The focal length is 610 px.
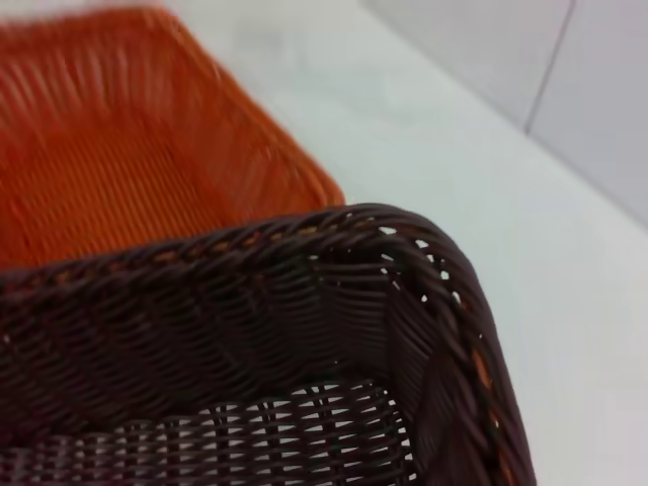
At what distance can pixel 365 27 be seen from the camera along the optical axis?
0.690 meters

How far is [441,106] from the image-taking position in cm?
59.1

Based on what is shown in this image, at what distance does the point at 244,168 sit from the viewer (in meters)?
0.433

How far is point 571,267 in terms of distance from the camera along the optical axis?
1.487 feet

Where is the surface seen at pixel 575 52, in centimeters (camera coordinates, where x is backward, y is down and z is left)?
(-49.8, -15.5, -19.7)

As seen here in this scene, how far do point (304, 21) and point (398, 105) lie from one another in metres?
0.179

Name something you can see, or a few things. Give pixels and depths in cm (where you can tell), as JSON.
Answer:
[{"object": "brown basket", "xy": [254, 345]}, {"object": "orange basket", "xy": [123, 152], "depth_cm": 48.5}]

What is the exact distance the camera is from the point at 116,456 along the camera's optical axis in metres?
0.316

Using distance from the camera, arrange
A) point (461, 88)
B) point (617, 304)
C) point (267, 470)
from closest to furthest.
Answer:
point (267, 470) → point (617, 304) → point (461, 88)

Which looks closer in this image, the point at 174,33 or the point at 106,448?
the point at 106,448

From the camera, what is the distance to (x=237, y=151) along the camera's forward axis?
43.8 centimetres

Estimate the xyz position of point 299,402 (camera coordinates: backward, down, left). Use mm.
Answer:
(-330, 85, 17)

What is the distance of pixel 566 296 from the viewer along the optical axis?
1.420ft

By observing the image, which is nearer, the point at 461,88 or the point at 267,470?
the point at 267,470

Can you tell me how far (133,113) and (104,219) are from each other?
12.0 centimetres

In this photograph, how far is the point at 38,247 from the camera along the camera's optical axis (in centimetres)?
40.8

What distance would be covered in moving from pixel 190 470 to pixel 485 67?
0.457 metres

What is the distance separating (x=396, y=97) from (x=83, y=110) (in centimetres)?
28.2
